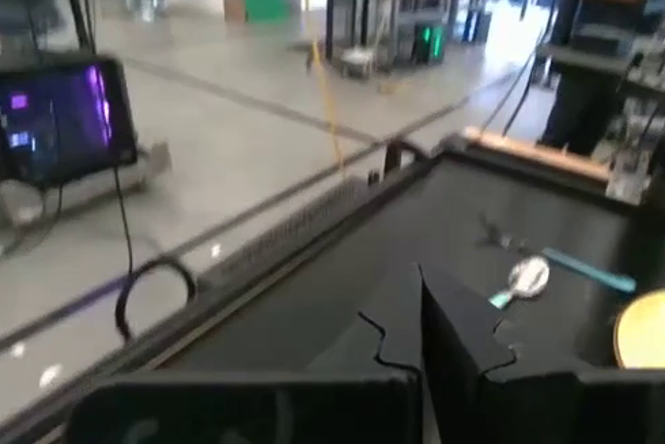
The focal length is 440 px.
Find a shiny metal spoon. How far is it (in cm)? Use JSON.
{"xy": [529, 275], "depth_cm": 50.3}
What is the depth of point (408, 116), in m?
3.518
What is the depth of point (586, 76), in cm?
105.4
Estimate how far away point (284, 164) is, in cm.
262.4
